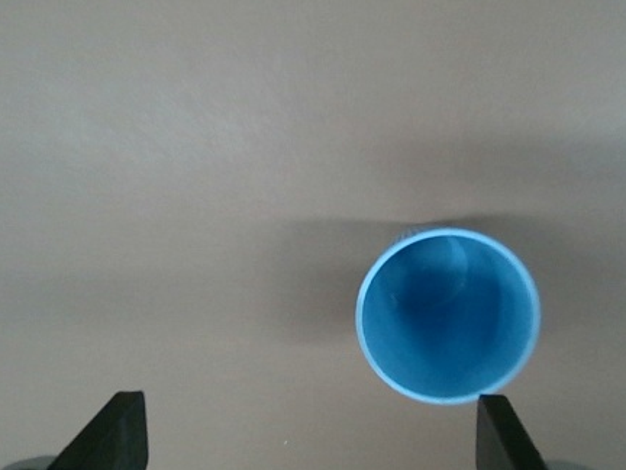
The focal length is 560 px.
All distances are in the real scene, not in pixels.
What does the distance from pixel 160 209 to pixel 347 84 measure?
139 millimetres

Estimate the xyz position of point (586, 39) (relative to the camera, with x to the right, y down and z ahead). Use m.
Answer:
(0.160, -0.114, 0.315)

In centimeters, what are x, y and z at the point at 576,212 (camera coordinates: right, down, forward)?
(16.0, -1.4, 33.2)

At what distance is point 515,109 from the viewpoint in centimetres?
32.6

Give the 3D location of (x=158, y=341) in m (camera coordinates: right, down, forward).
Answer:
(-0.099, 0.069, 0.372)

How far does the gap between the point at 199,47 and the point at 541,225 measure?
23.4 cm

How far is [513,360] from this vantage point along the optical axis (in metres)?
0.25

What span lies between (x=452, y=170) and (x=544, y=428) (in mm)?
178

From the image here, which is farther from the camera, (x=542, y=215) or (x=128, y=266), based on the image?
(x=128, y=266)

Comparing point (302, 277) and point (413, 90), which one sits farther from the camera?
point (302, 277)

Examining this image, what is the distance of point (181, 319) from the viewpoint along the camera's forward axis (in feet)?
1.21

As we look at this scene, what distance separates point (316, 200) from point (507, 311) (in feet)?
0.43

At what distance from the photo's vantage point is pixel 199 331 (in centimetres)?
36.8

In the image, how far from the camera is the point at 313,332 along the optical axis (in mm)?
361

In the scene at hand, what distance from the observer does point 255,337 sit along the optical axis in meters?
0.36

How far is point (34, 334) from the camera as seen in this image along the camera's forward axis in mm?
379

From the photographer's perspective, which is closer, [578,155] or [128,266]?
[578,155]

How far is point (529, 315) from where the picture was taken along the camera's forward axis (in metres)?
0.26

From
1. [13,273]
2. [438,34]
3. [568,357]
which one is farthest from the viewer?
[13,273]

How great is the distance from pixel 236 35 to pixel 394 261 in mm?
166

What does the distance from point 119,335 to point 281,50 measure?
0.21 metres

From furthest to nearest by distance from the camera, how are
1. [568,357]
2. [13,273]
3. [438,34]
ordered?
[13,273] → [568,357] → [438,34]

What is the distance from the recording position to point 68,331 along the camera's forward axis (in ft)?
1.24
